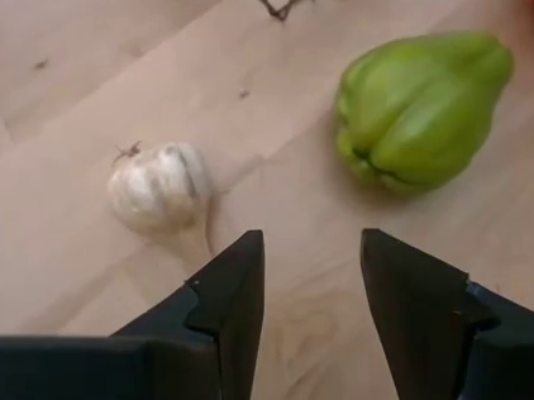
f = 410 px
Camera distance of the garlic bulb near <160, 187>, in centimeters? 17.2 centimeters
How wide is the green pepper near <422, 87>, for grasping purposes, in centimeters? 6.7 centimeters
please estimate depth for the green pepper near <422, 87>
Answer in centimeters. 17.0 centimeters
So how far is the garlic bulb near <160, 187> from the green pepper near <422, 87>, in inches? 4.6 inches
